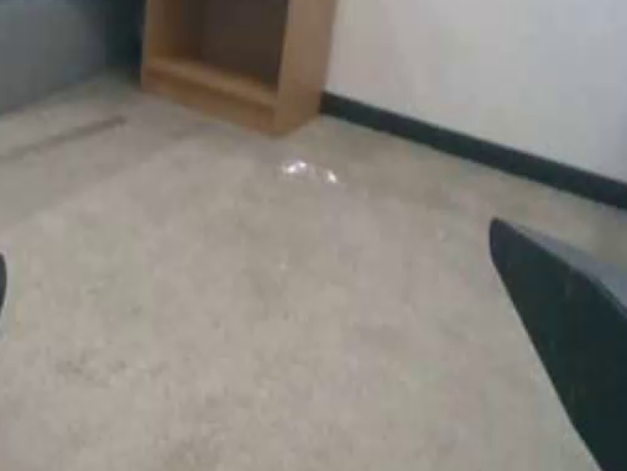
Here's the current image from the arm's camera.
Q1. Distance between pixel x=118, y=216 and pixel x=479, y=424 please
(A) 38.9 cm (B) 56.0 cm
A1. (B) 56.0 cm

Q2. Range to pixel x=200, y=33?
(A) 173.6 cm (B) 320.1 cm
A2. (A) 173.6 cm

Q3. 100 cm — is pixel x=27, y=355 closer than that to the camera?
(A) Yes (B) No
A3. (A) Yes

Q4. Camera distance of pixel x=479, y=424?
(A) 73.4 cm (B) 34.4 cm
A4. (A) 73.4 cm

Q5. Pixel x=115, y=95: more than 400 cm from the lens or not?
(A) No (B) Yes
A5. (A) No

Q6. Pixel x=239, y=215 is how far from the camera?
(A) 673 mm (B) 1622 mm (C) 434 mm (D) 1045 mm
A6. (D) 1045 mm

